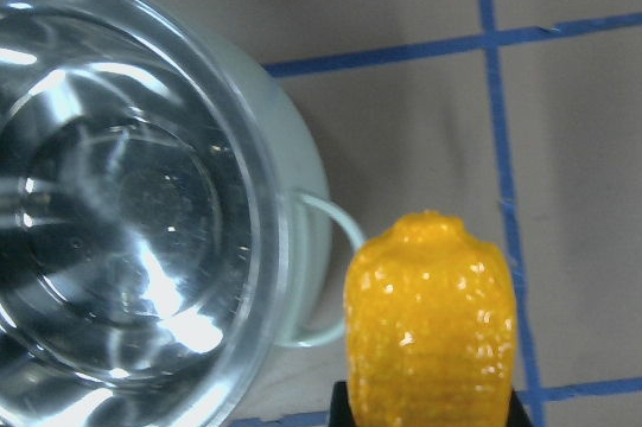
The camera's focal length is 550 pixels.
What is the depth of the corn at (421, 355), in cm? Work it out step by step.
Actual size: about 4.1 cm
Opposite edges: (348, 355), (513, 355)
Size in the image = 513 - 348 = 165 px
Depth = focal length * actual size / size in the image = 550 * 4.1 / 165 = 13.7 cm
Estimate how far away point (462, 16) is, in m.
0.356
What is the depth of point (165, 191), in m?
0.333
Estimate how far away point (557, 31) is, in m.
0.355
